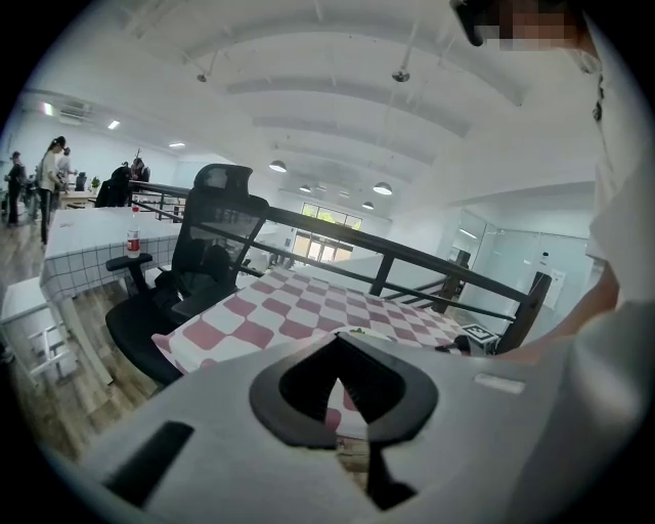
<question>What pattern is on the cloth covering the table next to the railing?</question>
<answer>A pinkish-red and white checkered pattern</answer>
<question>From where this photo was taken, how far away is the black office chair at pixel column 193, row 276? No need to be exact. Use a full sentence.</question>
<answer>From the look of it, the black office chair at pixel column 193, row 276 is 2ft from the camera.</answer>
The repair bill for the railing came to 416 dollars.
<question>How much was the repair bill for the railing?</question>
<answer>416 dollars</answer>
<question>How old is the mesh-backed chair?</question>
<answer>Can't tell from the photo</answer>
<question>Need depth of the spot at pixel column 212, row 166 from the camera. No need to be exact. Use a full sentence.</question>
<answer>Relative to the camera, the spot at pixel column 212, row 166 sits at a depth of 2ft.</answer>
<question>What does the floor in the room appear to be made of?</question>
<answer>The floor appears to be made of wood or wood-look planks.</answer>
